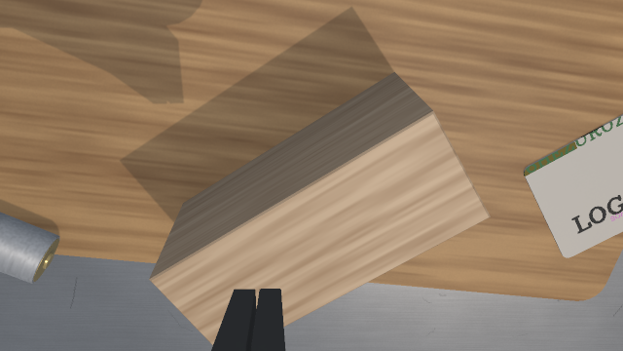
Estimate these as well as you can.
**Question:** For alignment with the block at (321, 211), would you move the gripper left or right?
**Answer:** Right.

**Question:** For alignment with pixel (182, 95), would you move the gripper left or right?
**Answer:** Left.

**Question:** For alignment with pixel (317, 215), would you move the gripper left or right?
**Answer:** Right.

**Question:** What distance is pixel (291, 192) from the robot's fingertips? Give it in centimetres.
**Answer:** About 4.5cm.

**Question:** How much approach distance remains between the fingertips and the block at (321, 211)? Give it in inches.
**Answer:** About 1.6in.

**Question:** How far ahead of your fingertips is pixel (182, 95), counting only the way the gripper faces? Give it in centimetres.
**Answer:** About 9.2cm.

